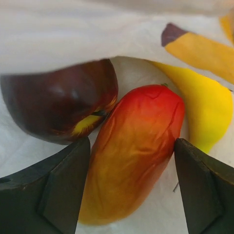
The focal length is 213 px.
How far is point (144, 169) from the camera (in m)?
0.137
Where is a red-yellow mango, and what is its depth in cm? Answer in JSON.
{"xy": [125, 176], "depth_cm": 13.5}
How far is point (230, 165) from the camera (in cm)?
18.4
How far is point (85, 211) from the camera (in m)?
0.140
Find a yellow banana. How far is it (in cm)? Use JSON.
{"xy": [203, 108], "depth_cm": 15.8}
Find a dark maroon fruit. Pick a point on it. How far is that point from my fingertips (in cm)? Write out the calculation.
Where the fingertips would meet: pixel (131, 142), depth ~ 14.9 cm
Dark maroon fruit: pixel (57, 102), depth ~ 12.0 cm
Forward = object depth - fingertip depth = 12.0 - 14.9 = -2.9 cm
Right of the fingertips ~ -4.1 cm
Down from the fingertips ~ -2.6 cm
Total distance = sqrt(forward**2 + right**2 + down**2) = sqrt((-2.9)**2 + (-4.1)**2 + (-2.6)**2) = 5.7 cm
